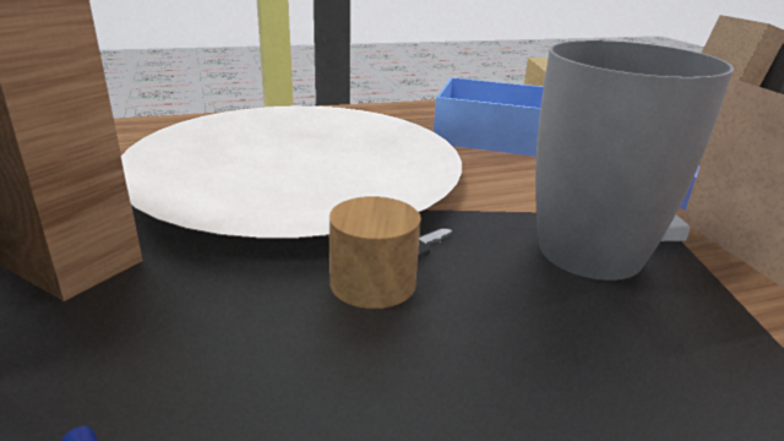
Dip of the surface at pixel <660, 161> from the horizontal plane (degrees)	87 degrees
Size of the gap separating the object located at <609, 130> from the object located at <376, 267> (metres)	0.073m
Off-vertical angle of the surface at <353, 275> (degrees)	0 degrees
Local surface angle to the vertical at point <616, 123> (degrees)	2 degrees
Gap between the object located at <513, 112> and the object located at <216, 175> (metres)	0.012m
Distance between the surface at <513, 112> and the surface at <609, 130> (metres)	0.208m
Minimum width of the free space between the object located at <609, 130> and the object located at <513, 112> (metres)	0.118m
